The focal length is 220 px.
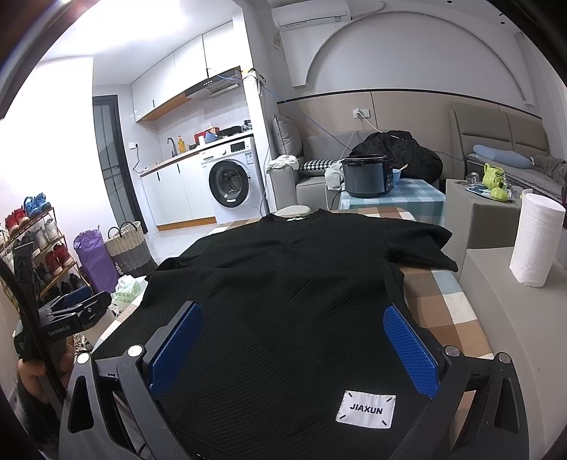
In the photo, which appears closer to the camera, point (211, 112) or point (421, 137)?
point (421, 137)

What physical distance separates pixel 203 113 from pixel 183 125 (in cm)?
42.4

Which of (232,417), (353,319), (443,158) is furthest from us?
(443,158)

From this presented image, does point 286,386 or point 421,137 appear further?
point 421,137

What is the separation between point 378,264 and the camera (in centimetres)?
37.1

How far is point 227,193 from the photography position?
7.733 feet

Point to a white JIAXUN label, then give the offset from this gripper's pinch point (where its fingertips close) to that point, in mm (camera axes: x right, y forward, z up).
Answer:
(366, 409), offset (80, 43, -141)

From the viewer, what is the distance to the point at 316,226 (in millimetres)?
572

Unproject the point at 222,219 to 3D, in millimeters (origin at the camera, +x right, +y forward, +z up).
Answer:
(-822, 2524, 297)

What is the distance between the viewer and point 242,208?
94.54 inches

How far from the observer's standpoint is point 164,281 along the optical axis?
0.420 metres

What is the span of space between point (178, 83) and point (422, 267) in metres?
3.413

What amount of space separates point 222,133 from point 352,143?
61.73 inches

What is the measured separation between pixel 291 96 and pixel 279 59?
60.6 centimetres

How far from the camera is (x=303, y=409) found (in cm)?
18.8

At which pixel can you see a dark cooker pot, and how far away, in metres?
(369,175), 1.059 metres

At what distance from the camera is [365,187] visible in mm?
1104

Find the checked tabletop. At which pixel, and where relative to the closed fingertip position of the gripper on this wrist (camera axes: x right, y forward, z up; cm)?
(447, 315), offset (23.4, 12.2, -7.1)

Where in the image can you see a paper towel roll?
[537,239]

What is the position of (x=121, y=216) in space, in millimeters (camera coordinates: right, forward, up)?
(-2437, 2407, 400)

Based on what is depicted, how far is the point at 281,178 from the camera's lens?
75.34 inches
